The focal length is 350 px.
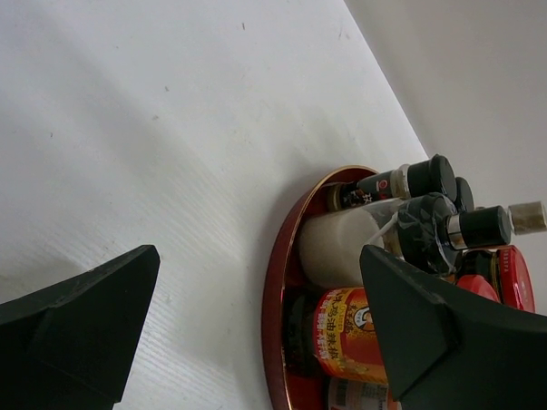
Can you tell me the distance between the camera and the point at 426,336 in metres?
0.088

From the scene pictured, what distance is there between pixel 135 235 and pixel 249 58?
185 millimetres

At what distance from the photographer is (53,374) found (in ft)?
0.256

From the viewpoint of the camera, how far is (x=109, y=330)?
0.345ft

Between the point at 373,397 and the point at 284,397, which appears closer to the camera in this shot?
the point at 284,397

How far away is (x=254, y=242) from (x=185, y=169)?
0.074 metres

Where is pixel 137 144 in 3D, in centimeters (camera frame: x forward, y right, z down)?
(20.9, -8.1, -3.6)

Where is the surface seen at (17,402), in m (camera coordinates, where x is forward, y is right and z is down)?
(0.068, -0.051, 0.039)

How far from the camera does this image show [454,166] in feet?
2.023

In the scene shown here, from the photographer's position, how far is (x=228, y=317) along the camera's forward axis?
23.1 centimetres

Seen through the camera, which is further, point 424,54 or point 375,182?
point 424,54

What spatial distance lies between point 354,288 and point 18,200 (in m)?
0.190

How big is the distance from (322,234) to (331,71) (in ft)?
0.715

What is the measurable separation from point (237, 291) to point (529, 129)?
51.7 centimetres

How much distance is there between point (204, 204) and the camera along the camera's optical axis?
23.6 centimetres

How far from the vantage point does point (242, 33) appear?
303 millimetres

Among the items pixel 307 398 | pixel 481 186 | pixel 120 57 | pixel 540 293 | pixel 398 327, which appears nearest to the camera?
pixel 398 327

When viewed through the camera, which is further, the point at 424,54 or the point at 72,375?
the point at 424,54

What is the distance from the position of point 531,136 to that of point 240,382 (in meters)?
0.548

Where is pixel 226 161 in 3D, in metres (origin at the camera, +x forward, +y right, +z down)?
(0.259, -0.035, -0.032)

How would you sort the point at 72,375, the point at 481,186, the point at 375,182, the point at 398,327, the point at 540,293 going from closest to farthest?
the point at 72,375 → the point at 398,327 → the point at 375,182 → the point at 481,186 → the point at 540,293

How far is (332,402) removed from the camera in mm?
268

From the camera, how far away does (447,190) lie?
10.70 inches
